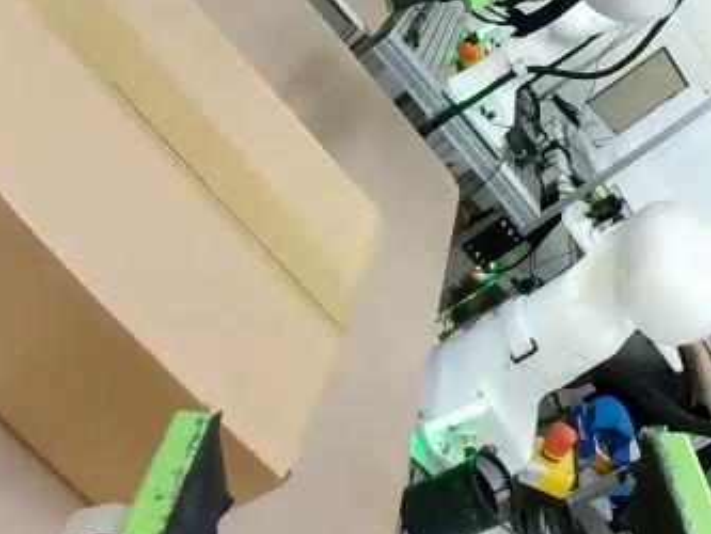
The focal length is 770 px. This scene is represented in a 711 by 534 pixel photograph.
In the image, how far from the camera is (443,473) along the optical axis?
0.799 metres

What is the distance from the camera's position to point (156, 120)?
1.236ft

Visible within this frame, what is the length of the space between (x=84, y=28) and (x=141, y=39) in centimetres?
4.3

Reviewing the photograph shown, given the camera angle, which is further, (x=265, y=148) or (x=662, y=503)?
(x=265, y=148)

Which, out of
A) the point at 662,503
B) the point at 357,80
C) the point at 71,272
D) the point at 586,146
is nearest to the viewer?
the point at 662,503

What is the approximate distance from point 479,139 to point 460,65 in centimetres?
31.3

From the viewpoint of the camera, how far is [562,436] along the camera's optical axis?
967 mm

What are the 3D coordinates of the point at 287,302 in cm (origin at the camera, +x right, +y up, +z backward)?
(-3.4, -1.7, -38.1)

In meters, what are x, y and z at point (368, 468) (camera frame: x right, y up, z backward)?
(0.008, -0.143, -0.537)

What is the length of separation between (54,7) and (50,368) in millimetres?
179

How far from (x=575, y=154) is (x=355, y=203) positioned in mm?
1875

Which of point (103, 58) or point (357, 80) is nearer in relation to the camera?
point (103, 58)

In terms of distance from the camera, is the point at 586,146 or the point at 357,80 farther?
the point at 586,146

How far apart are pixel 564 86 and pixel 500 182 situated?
87.7 cm

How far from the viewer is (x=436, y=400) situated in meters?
0.862

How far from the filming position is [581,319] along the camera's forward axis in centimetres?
79.8

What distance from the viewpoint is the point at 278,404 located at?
1.096 feet

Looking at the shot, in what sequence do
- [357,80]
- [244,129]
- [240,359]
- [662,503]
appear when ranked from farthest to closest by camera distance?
1. [357,80]
2. [244,129]
3. [240,359]
4. [662,503]

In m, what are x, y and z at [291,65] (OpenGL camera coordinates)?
(-0.069, 0.215, -0.808)

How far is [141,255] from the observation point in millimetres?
319

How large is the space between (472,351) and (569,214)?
41.68 inches

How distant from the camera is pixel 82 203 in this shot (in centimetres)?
30.7

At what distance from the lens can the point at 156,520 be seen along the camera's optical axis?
10.9 cm
